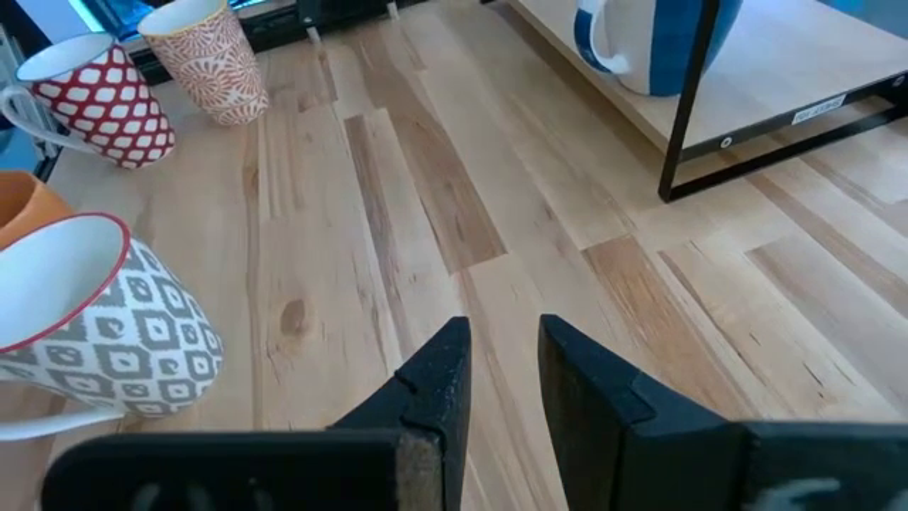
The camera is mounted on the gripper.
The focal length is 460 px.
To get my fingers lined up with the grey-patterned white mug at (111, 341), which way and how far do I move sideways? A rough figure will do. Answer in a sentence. The sideways correction needed to align the end effector with the grey-patterned white mug at (111, 341) is 18 cm to the left.
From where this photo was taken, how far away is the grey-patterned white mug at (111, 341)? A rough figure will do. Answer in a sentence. From the viewpoint of this photo, the grey-patterned white mug at (111, 341) is 22 cm away.
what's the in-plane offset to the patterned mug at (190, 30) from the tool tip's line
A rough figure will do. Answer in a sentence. Depth aside, aligning with the patterned mug at (190, 30) needs a move of 25 cm to the left and 10 cm up.
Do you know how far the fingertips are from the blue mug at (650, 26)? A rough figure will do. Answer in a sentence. The gap between the jaw tips and the blue mug at (650, 26) is about 25 cm.
